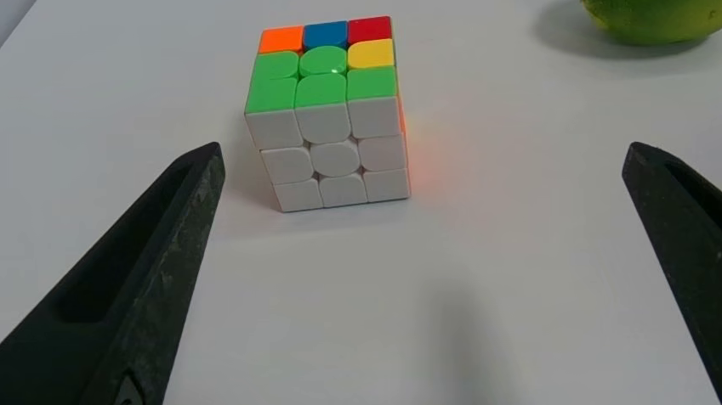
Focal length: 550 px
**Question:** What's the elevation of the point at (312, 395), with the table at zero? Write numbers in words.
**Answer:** Zero centimetres

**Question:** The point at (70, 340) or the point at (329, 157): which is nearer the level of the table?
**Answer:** The point at (329, 157)

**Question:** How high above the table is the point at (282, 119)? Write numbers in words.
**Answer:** Five centimetres

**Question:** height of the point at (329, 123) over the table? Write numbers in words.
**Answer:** Five centimetres

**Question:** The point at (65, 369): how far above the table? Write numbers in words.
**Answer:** Eleven centimetres

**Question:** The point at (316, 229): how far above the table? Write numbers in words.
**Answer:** Zero centimetres

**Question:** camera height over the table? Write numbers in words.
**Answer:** Seventeen centimetres

